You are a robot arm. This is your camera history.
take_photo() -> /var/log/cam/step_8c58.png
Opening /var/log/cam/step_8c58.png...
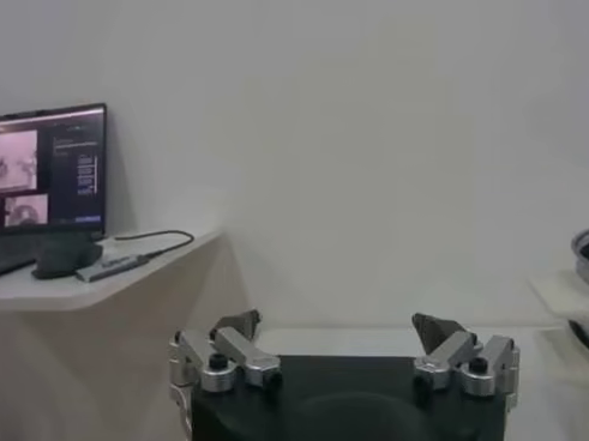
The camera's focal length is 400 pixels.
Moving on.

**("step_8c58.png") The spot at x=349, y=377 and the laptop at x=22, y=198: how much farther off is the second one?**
66.1 cm

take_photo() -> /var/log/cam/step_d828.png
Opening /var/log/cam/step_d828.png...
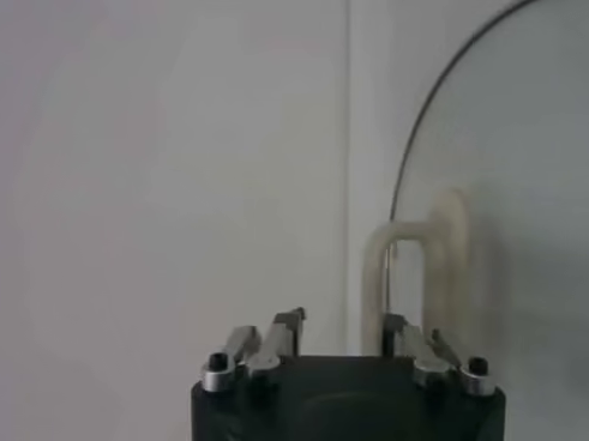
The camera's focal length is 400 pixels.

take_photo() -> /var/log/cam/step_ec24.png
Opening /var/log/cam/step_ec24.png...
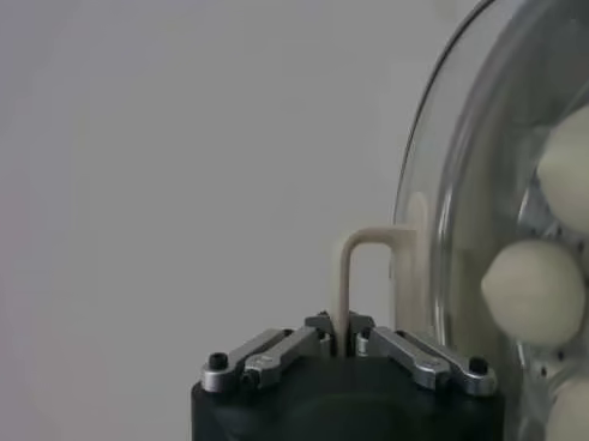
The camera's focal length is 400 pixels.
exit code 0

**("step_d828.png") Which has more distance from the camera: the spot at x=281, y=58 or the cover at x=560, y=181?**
the spot at x=281, y=58

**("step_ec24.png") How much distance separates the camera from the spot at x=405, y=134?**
51.8 cm

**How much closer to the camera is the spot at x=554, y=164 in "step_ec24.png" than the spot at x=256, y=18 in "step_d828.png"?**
26.1 cm

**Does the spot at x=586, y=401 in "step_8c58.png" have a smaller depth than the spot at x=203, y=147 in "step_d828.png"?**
yes

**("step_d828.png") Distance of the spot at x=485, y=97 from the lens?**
20.9 cm

